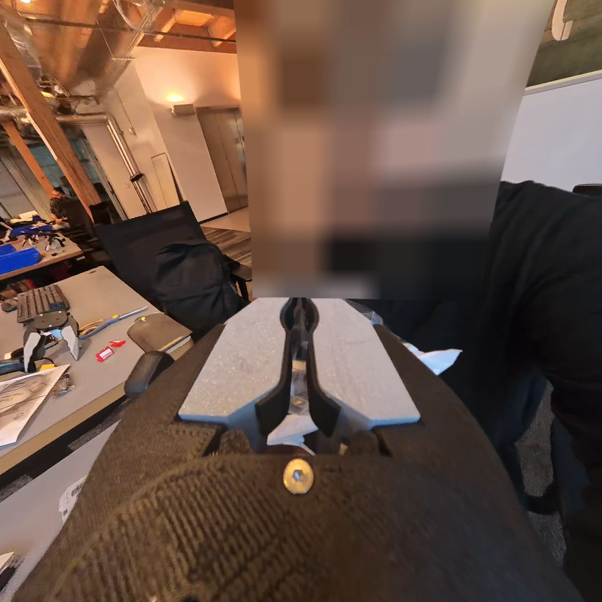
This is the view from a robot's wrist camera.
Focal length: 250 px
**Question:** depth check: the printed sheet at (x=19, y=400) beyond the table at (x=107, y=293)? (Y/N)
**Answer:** N

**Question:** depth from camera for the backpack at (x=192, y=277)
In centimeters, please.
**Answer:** 109.5

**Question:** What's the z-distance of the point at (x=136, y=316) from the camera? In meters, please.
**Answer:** 0.835

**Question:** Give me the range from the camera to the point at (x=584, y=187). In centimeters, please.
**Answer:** 43.3

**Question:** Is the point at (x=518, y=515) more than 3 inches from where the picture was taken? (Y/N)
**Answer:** N

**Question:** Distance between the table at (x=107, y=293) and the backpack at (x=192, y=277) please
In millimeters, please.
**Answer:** 353

